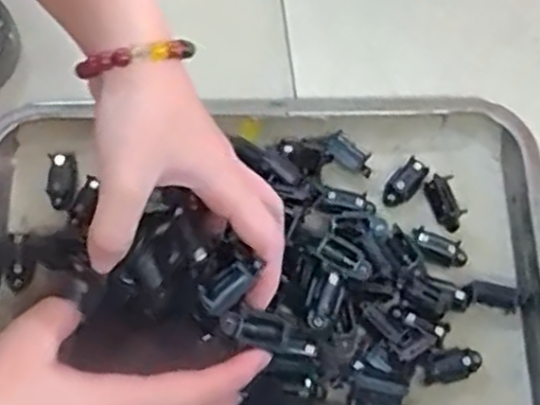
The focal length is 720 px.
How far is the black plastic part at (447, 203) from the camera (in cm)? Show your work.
Endpoints: (433, 174), (456, 231)
True size ≈ 3.9 cm
Size in pixels = √((456 - 433)² + (231 - 174)²) = 61 px
Depth = focal length · true size / size in pixels = 720 · 3.9 / 61 = 46.0 cm
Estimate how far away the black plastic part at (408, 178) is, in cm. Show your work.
Endpoints: (422, 162), (385, 205)
True size ≈ 3.6 cm
Size in pixels = √((422 - 385)² + (205 - 162)²) = 57 px
Depth = focal length · true size / size in pixels = 720 · 3.6 / 57 = 45.5 cm
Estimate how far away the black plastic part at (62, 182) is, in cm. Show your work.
Endpoints: (66, 152), (59, 210)
True size ≈ 3.6 cm
Size in pixels = √((66 - 59)² + (210 - 152)²) = 58 px
Depth = focal length · true size / size in pixels = 720 · 3.6 / 58 = 44.7 cm
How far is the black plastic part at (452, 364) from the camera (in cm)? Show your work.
Endpoints: (423, 373), (482, 358)
True size ≈ 3.6 cm
Size in pixels = √((482 - 423)² + (373 - 358)²) = 61 px
Depth = focal length · true size / size in pixels = 720 · 3.6 / 61 = 42.5 cm
